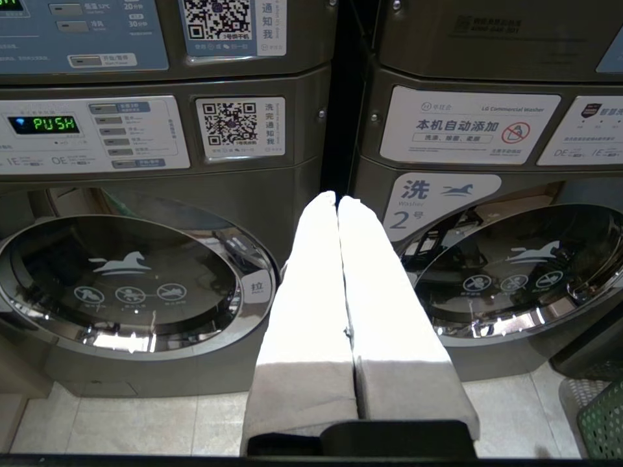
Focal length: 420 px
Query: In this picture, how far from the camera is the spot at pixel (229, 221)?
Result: 646mm
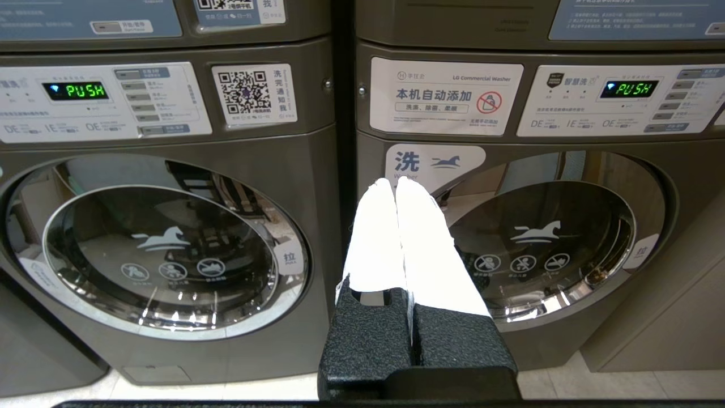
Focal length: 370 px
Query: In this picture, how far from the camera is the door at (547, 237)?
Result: 736mm
